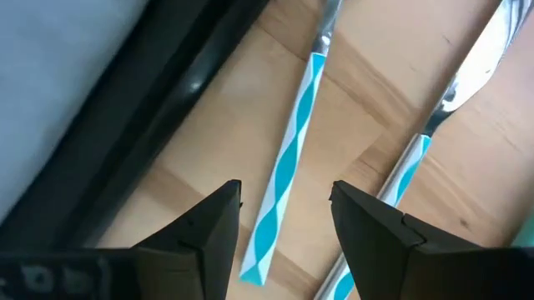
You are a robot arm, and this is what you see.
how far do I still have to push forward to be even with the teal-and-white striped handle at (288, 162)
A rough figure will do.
Ignoring sideways offset, the teal-and-white striped handle at (288, 162) is ahead of the fingertips along the tool axis by 3 centimetres.
